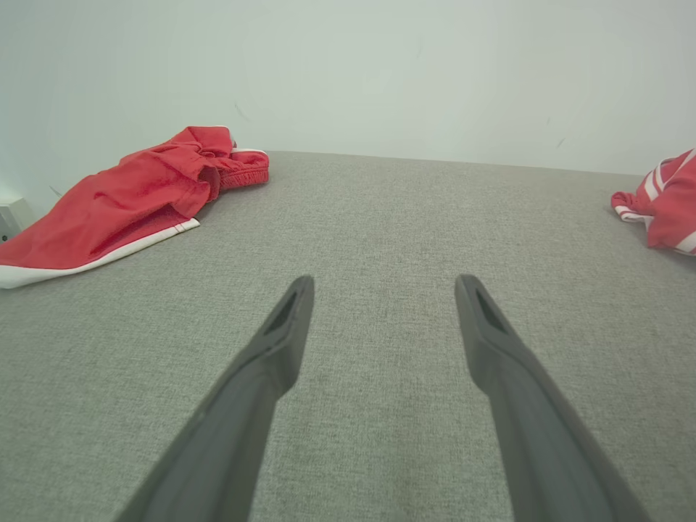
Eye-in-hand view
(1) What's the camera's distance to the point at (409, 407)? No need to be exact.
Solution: 19 cm
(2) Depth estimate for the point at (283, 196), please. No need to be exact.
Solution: 38 cm
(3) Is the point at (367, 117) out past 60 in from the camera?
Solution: nope
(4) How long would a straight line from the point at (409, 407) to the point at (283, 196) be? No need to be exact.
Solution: 26 cm
